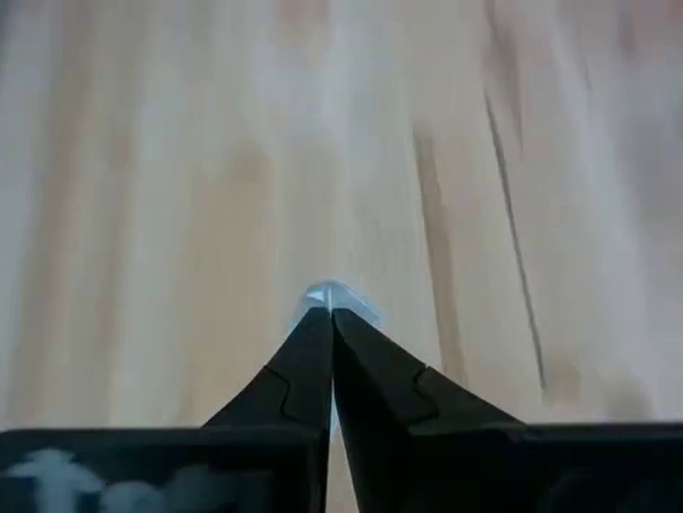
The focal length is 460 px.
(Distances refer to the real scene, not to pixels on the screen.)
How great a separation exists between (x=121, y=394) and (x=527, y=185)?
0.793 ft

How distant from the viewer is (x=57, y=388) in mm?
241

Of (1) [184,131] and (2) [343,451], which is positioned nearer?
(2) [343,451]

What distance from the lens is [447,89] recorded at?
277 millimetres

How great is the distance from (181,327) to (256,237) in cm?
6.4

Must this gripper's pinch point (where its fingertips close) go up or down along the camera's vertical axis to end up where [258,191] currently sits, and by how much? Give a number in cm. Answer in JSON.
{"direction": "up", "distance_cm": 5.7}

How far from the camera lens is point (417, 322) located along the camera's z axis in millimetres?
235

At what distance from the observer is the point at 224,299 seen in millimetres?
248

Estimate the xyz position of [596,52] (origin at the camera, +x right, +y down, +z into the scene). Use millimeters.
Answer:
(143, -115, 274)

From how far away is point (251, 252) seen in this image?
25.5 centimetres

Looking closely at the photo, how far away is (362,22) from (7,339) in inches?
11.54

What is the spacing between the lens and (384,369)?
74 mm

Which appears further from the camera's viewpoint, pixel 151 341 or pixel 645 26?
pixel 645 26

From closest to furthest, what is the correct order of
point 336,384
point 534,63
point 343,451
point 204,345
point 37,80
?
point 336,384
point 343,451
point 204,345
point 534,63
point 37,80

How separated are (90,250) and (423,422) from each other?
10.41 inches

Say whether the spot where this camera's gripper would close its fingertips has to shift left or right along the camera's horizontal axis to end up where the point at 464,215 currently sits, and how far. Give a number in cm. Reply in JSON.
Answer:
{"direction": "right", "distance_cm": 6.4}

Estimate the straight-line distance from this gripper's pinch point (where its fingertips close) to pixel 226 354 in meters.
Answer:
0.146

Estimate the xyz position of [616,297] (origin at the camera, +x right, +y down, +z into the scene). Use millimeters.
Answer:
(129, 19, 230)

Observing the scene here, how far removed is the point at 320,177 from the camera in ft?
0.874

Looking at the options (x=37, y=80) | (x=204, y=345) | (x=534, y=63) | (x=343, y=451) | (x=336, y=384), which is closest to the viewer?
(x=336, y=384)

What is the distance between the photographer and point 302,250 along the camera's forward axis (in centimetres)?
25.3

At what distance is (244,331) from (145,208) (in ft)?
0.330

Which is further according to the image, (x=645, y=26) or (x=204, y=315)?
(x=645, y=26)

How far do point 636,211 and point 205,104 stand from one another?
25.0 centimetres

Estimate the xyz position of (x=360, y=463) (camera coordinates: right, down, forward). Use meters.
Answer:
(0.003, 0.036, 0.081)

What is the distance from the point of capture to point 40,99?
30.9 cm

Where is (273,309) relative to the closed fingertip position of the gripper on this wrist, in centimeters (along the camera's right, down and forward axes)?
(-3.6, 1.0, 13.4)
